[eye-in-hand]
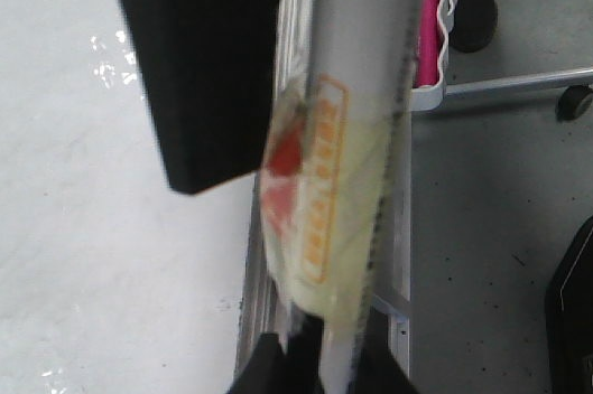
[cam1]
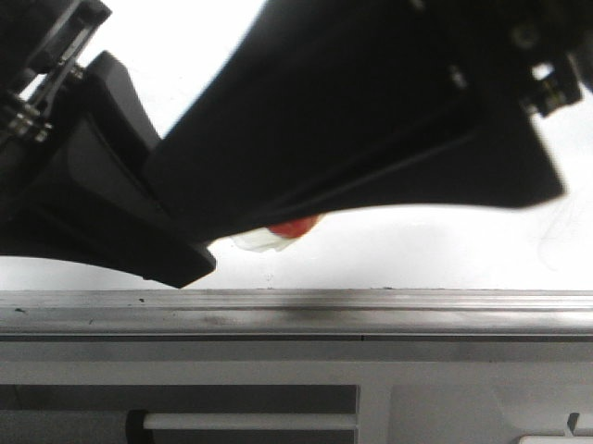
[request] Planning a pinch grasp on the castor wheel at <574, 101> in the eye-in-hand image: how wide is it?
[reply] 5.5 cm
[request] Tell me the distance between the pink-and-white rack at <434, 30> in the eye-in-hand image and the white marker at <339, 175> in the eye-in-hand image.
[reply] 33.3 cm
